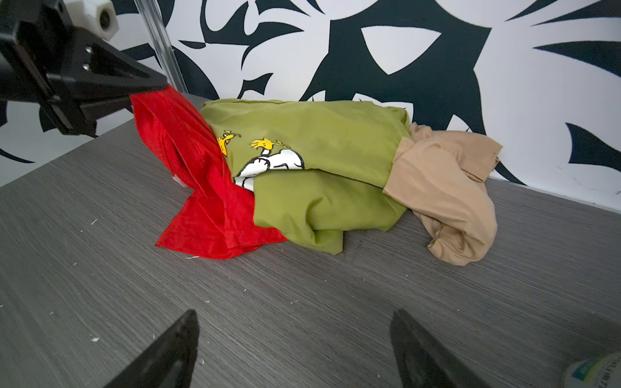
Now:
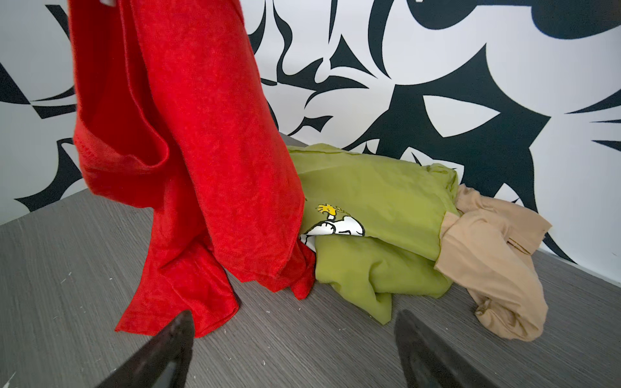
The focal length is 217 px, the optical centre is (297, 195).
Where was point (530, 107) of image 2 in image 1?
[470, 20]
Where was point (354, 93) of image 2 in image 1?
[289, 40]
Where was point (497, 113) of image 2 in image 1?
[438, 34]
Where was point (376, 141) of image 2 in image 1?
[323, 93]
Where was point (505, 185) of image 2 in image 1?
[454, 117]
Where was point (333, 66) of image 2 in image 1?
[260, 10]
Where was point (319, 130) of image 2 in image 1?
[262, 93]
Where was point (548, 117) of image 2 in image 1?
[489, 29]
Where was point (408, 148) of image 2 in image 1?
[356, 95]
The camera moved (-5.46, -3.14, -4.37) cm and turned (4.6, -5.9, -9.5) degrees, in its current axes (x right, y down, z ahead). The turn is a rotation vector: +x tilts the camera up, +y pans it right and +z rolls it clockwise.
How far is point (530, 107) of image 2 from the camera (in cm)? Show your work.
In image 1: (470, 20)
Lens distortion: small, but non-square pixels can throw off triangulation
Depth by eye ≈ 32.5 cm
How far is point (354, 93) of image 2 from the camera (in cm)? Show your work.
In image 1: (289, 40)
Lens distortion: small, but non-square pixels can throw off triangulation
Depth by eye ≈ 49.6 cm
